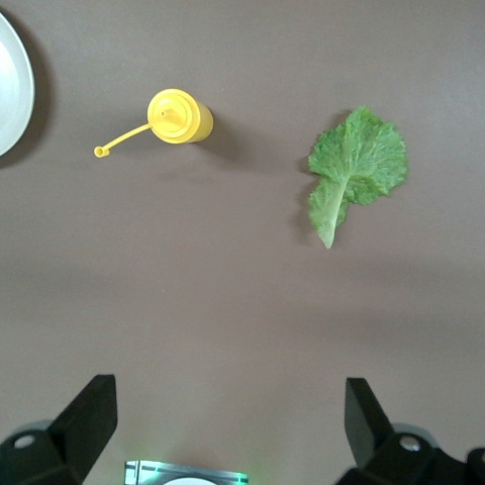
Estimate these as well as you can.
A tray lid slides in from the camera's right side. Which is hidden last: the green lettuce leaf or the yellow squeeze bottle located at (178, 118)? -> the yellow squeeze bottle
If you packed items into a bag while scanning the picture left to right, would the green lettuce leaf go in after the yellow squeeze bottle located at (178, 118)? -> yes
